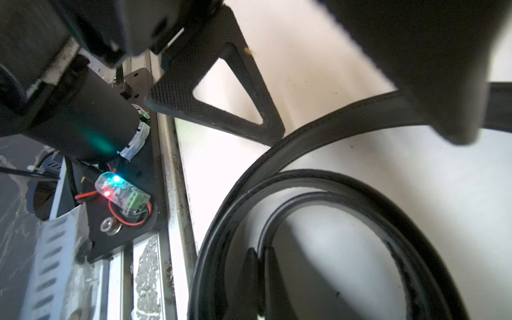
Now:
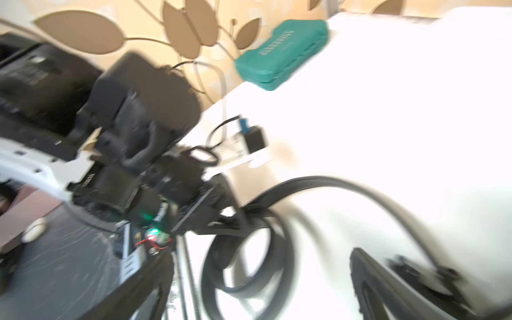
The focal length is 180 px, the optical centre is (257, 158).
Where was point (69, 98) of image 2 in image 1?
moved
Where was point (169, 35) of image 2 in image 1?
out of view
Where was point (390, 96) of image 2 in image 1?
out of view
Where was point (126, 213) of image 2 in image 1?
[42, 112]
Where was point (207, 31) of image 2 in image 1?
out of view
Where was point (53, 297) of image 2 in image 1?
out of view
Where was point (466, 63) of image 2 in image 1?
out of view
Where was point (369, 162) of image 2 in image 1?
out of view
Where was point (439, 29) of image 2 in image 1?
out of view
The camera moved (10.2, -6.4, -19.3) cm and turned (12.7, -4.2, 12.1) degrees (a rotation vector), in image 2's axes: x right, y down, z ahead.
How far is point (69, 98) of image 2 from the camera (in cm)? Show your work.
Match in image 1: it moved, so can't triangulate
Estimated depth ≈ 15.6 cm
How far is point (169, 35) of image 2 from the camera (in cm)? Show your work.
Match in image 1: out of view, so can't triangulate
Estimated depth ≈ 49.8 cm
